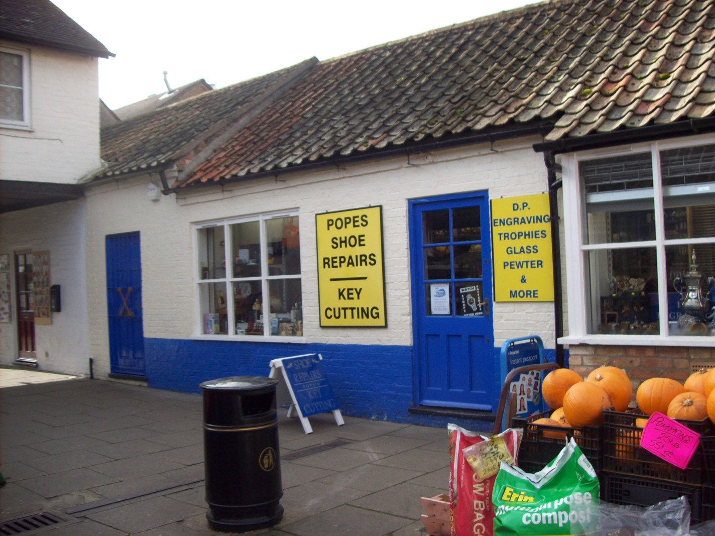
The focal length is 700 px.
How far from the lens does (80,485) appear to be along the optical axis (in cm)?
632

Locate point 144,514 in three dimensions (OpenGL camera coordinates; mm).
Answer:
(-1671, -1928, -5484)

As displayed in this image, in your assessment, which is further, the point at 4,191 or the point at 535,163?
the point at 4,191

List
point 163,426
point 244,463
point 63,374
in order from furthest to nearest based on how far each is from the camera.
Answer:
1. point 63,374
2. point 163,426
3. point 244,463

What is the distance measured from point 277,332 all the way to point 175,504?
4273mm

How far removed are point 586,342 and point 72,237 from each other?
10118mm

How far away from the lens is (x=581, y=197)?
666cm

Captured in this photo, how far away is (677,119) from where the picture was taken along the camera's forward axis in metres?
5.93

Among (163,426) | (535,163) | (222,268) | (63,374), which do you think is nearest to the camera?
(535,163)

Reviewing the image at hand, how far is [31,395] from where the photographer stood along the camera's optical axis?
37.1 ft

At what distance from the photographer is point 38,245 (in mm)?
14070

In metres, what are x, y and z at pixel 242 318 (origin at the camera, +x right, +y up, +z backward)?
(-1.70, -0.75, -10.38)

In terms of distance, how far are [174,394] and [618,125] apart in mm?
7805

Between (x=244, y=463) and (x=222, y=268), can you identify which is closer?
(x=244, y=463)

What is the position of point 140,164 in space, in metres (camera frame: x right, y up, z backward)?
(-3.54, 1.69, -11.41)

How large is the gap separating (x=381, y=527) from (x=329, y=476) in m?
1.41

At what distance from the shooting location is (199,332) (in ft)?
35.8

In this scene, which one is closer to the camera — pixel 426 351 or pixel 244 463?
pixel 244 463

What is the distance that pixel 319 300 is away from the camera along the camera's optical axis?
903 cm

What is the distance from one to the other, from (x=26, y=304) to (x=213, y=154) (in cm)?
648

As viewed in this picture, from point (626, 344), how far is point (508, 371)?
3.99 feet

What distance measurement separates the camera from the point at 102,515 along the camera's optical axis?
18.0 feet

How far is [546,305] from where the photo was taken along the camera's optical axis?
23.2 ft
